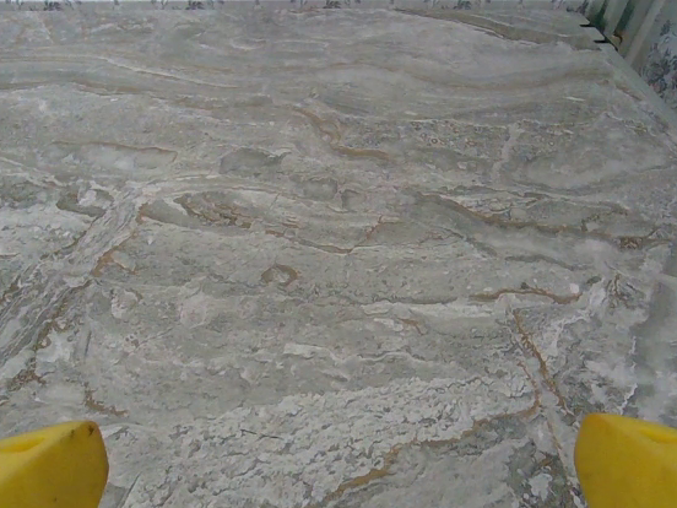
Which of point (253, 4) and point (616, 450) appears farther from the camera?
point (253, 4)

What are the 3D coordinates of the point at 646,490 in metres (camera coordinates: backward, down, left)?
(-0.075, 0.037, -0.049)

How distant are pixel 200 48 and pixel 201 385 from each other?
0.250m

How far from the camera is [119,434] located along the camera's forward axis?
0.507 ft

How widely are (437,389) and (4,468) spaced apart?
131 mm

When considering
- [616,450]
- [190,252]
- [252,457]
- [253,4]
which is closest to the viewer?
[616,450]

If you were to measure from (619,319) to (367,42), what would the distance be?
9.81 inches

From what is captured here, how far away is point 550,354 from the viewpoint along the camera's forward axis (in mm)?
180

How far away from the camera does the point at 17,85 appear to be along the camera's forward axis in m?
0.289

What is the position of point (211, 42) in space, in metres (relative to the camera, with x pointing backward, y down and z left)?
(-0.333, -0.147, 0.088)

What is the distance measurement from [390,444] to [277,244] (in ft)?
0.319

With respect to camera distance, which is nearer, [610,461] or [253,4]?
[610,461]

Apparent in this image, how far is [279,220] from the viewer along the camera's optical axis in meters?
0.221

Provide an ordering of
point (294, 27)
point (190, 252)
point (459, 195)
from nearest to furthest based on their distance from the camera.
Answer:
1. point (190, 252)
2. point (459, 195)
3. point (294, 27)

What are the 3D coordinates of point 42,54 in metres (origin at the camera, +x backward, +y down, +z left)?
(-0.315, -0.132, 0.196)

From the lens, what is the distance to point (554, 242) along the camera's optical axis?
0.218 m

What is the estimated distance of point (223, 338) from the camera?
180mm

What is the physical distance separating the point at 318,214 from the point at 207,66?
0.506ft

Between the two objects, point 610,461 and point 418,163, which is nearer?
point 610,461

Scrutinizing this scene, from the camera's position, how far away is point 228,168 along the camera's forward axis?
9.61 inches

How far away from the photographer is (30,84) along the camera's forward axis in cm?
29.1

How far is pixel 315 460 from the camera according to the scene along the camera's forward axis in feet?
0.497

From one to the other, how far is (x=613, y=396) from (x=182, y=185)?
205 mm
